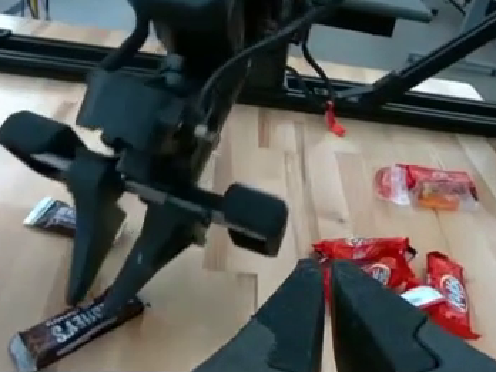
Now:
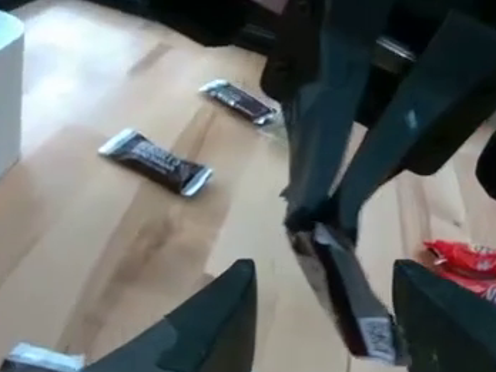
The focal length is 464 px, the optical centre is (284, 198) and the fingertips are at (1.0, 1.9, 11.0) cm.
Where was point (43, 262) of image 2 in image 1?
out of view
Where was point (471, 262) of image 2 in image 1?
[348, 255]
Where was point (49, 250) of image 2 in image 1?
out of view
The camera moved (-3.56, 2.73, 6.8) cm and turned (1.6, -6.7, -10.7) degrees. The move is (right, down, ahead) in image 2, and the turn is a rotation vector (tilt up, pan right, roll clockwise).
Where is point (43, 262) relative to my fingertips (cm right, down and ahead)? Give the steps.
Match in image 1: out of view, so can't triangulate
Depth by eye ≈ 23.4 cm
Right of the camera ≈ -12.3 cm
Down from the camera ≈ 3.3 cm
Offset = (right, down, depth) - fingertips = (-12.3, 3.3, 23.4) - (1.0, 1.9, 11.0) = (-13.3, 1.4, 12.4) cm
Would the fingertips close on that exact spot? no
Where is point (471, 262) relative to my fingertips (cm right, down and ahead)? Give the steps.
Match in image 1: (348, 255)
Lens distortion: small
With the camera's turn undone = (348, 255) rotated by (-1.6, 6.7, 10.7) degrees = (391, 286)
Disparity in x = 391 - 471 = -80 px
Pixels from centre = 391 - 284 = 107 px
Depth = (focal length * move right - pixels from centre * move ahead) / disparity = (464 * (-3.56) - 107 * 6.8) / (-80) = (-1651.84 - 727.6) / (-80) = -2379.44 / (-80) = 29.7 cm
Right of the camera = (x - centre x) * depth / focal length = (471 - 284) * 29.7 / 464 = 12.0 cm
Down from the camera = (y - centre y) * depth / focal length = (262 - 198) * 29.7 / 464 = 4.1 cm
Offset = (right, down, depth) - fingertips = (12.0, 4.1, 29.7) - (1.0, 1.9, 11.0) = (11.0, 2.2, 18.7) cm
Would the fingertips close on that exact spot? no
